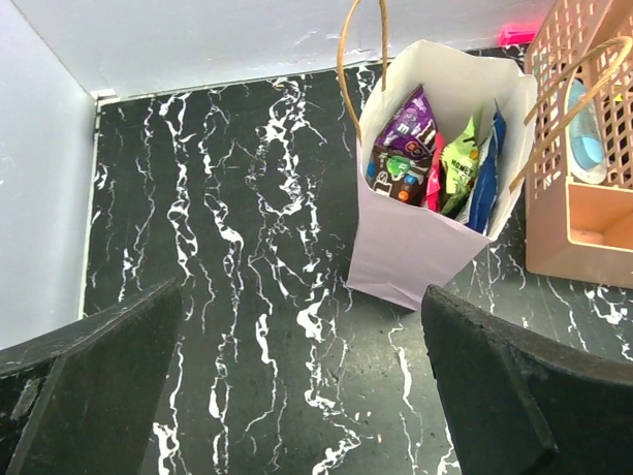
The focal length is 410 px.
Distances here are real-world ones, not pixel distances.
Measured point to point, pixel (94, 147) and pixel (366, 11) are 40.4 centimeters apart.
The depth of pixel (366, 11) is 52.3 centimeters.
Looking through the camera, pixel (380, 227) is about 29.5 centimeters away.
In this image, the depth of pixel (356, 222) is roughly 47.9 centimeters.
